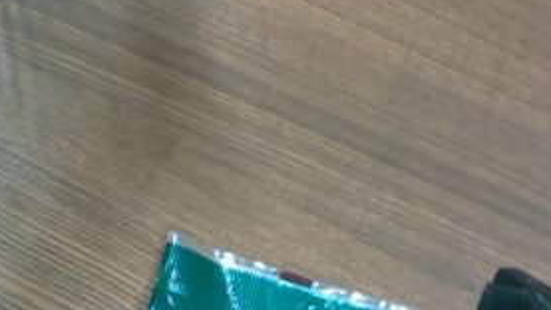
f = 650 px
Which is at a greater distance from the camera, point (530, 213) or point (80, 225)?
My answer is point (530, 213).
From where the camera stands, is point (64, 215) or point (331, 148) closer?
Point (64, 215) is in front.
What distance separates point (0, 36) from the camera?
Roughly 29 cm.
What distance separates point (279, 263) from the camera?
It's 31 cm away.
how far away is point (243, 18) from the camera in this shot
Looks like 34 cm.
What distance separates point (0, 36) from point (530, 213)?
I'd say 28 cm.
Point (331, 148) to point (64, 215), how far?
Somewhere around 14 cm.
